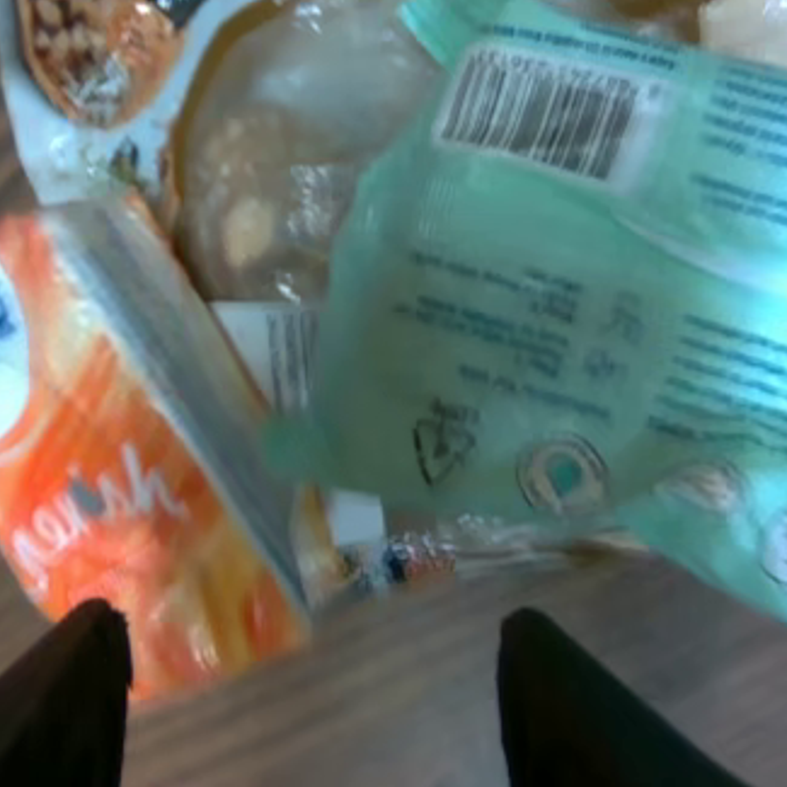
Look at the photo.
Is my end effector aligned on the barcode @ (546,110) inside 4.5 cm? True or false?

false

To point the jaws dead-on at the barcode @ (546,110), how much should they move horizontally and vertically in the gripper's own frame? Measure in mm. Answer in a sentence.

To line the gripper up with the barcode @ (546,110) in its own frame, it should move 29 mm right and 57 mm up.

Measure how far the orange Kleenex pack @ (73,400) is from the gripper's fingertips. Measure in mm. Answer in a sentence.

Measured from the fingertips, the orange Kleenex pack @ (73,400) is 55 mm away.

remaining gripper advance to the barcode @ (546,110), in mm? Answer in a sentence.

In the gripper's forward direction, the gap from the tips to the barcode @ (546,110) measures 41 mm.

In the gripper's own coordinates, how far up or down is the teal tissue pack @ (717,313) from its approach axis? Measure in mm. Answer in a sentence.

The gripper's vertical error to the teal tissue pack @ (717,313), expressed in its own frame, is 32 mm up.

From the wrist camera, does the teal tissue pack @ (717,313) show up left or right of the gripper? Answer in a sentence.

The teal tissue pack @ (717,313) lies to the gripper's right.

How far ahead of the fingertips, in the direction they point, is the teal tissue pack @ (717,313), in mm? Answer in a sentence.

To be level with the teal tissue pack @ (717,313), the gripper must still advance 27 mm.

